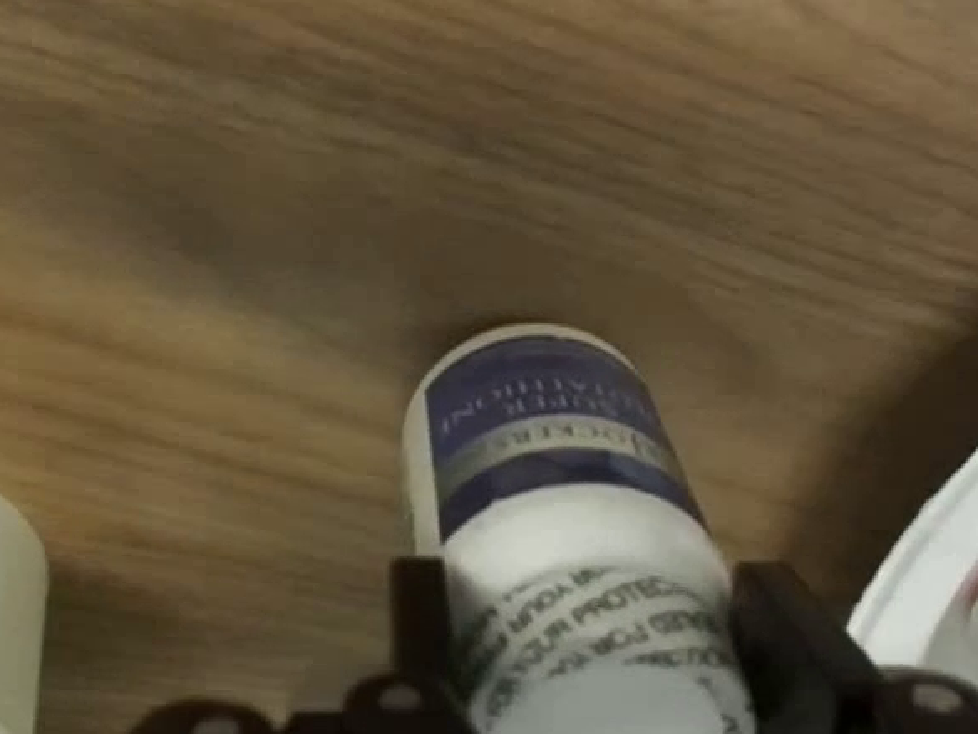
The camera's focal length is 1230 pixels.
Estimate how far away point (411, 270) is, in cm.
21.3
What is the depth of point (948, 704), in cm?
12.4
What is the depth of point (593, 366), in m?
0.205
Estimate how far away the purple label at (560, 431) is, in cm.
19.7
